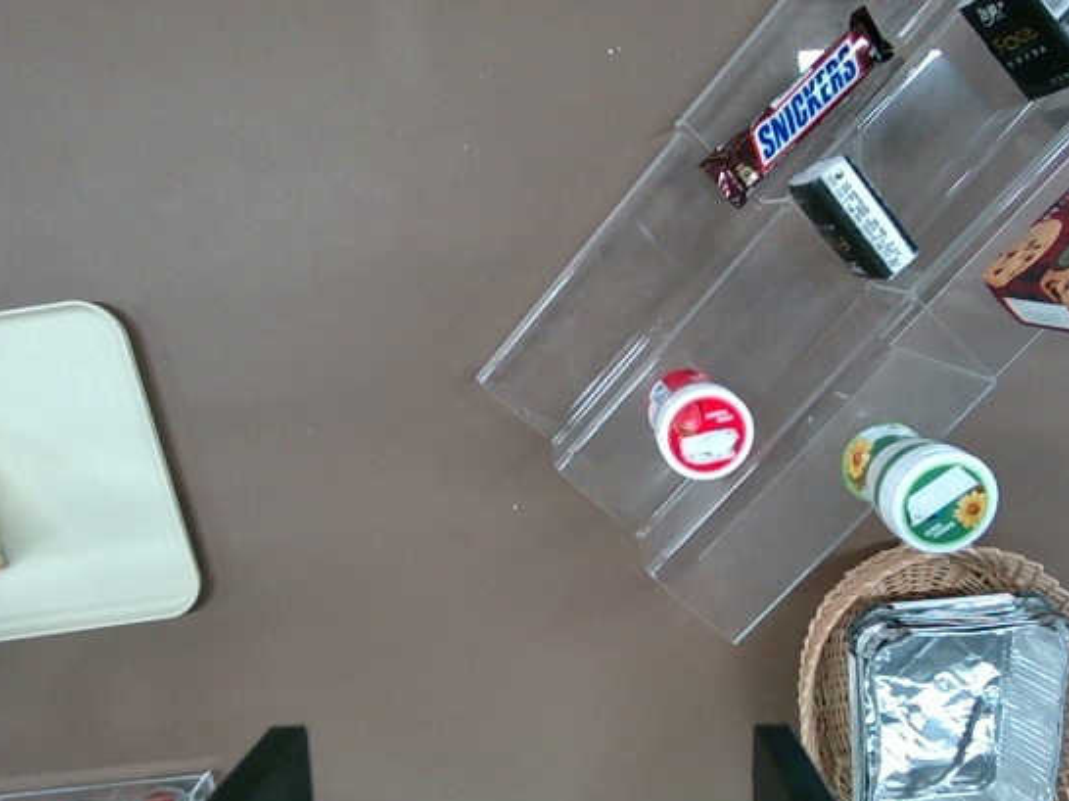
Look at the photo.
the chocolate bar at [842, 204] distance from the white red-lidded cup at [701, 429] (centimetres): 14
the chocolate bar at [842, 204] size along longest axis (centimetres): 7
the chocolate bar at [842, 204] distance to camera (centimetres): 41
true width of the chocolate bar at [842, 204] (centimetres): 4
